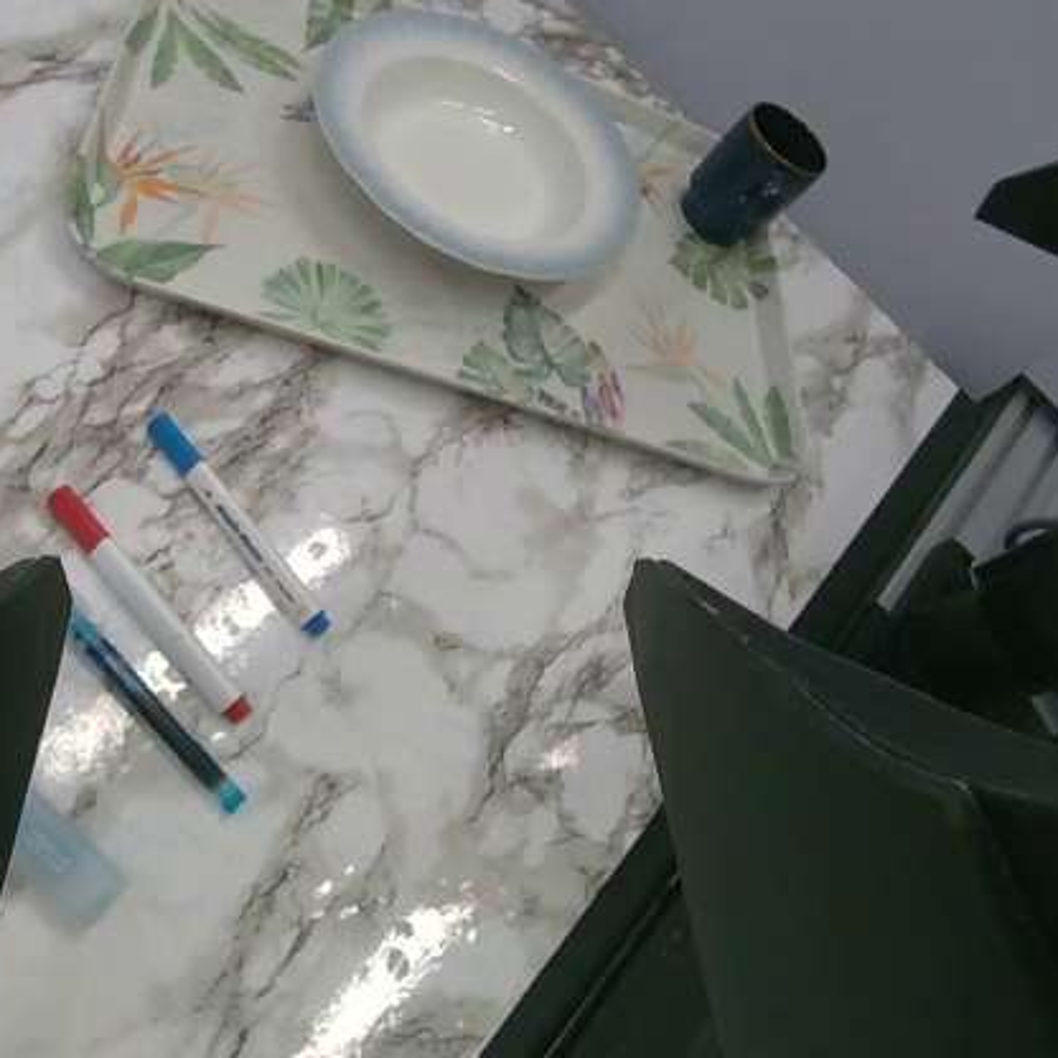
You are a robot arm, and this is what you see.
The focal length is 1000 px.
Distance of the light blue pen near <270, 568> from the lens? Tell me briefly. Around 43.7 centimeters.
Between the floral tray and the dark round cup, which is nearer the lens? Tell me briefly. The floral tray is in front.
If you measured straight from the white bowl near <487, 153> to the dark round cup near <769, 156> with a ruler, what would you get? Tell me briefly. About 17.9 centimeters apart.
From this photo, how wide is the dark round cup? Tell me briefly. 6.0 centimeters or so.
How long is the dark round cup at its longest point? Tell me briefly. I'd guess 9.7 centimeters.
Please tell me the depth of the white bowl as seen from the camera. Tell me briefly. Approximately 61.8 centimeters.
